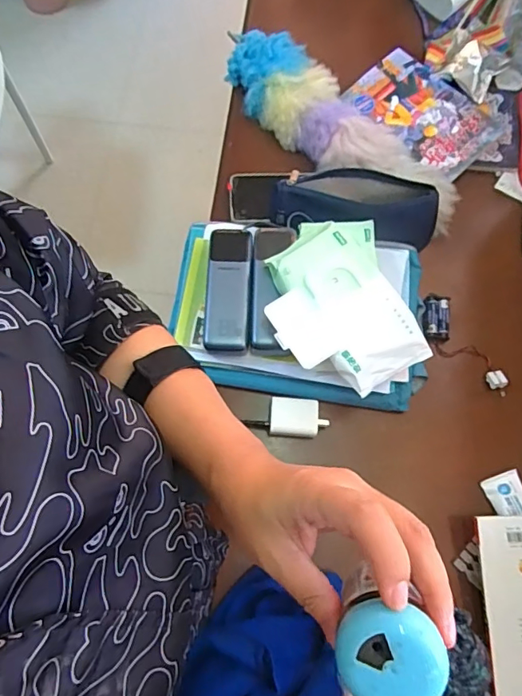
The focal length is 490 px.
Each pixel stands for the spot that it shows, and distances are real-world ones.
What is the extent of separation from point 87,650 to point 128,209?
5.428 feet

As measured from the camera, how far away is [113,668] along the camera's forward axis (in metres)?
0.207

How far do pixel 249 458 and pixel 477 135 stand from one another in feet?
2.157

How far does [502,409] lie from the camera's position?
64.4 cm

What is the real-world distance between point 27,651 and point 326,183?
1.953ft

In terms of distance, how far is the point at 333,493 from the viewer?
230mm

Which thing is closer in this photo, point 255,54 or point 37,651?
point 37,651

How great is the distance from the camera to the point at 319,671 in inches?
19.57

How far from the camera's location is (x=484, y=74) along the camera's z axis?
761mm

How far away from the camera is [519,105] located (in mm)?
786

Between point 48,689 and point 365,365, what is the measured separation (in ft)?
1.417

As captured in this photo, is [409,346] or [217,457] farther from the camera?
[409,346]

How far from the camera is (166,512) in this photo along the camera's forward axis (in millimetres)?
265

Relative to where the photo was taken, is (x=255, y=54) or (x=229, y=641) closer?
(x=229, y=641)

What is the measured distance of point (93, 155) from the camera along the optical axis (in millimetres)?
1773

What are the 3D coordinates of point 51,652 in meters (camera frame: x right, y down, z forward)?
(-0.084, 0.121, 0.181)

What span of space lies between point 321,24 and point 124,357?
0.858 metres

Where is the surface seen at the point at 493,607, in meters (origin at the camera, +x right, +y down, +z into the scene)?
(0.255, 0.292, 0.544)

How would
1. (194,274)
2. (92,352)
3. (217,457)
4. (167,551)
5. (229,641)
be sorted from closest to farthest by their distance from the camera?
(167,551) → (217,457) → (92,352) → (229,641) → (194,274)

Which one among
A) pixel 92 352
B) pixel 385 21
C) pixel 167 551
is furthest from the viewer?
pixel 385 21

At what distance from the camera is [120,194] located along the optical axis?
5.514ft

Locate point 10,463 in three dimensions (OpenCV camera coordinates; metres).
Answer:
(-0.097, 0.045, 0.180)

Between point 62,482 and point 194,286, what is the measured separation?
0.470m
